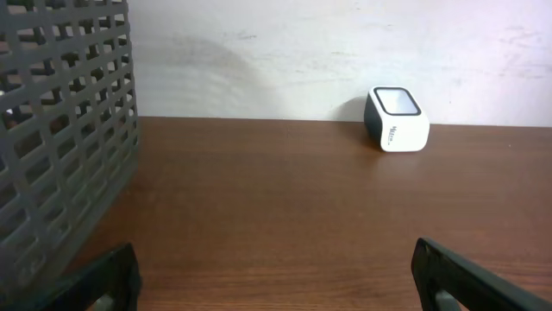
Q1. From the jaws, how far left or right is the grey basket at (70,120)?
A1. The lateral offset of the grey basket from the gripper fingertips is 182 mm to the left.

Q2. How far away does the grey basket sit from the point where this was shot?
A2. The camera sees the grey basket at a depth of 244 mm.

